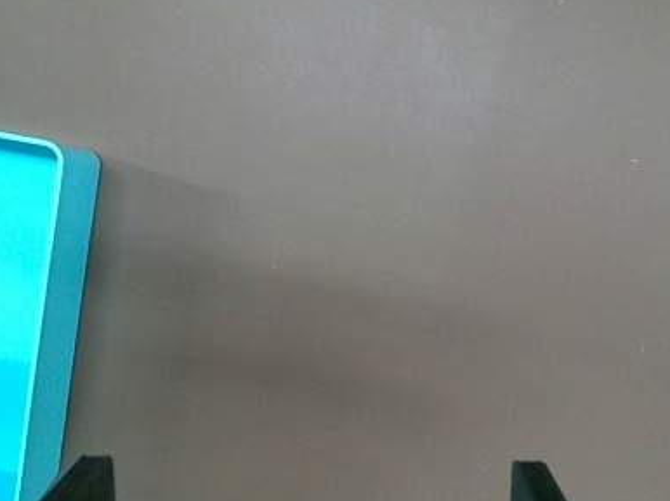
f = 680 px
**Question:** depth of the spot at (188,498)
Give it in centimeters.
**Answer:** The depth is 62.5 centimeters.

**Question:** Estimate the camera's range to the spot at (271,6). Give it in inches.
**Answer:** I'd say 21.7 inches.

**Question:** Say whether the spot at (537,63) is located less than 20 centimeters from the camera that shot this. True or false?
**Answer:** False

